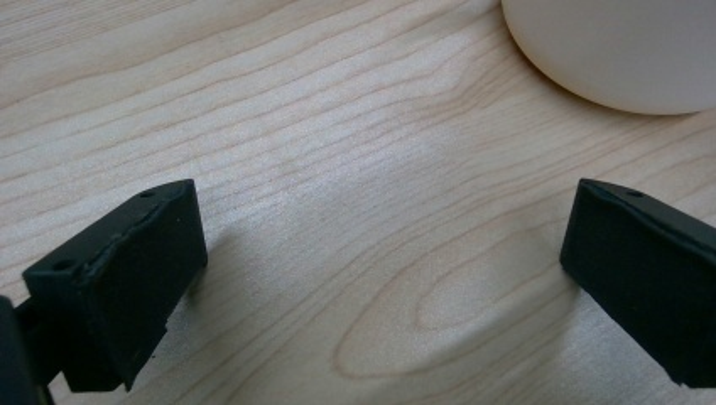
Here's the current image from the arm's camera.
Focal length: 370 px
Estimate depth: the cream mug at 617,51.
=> 9.6 cm
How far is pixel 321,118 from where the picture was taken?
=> 11.2 cm
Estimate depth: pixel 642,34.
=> 9.0 cm
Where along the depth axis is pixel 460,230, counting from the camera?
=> 10.0 cm
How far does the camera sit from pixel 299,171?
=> 10.5 cm
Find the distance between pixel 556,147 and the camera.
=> 11.0 cm
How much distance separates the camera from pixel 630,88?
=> 10.3 cm
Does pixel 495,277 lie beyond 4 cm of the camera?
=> yes
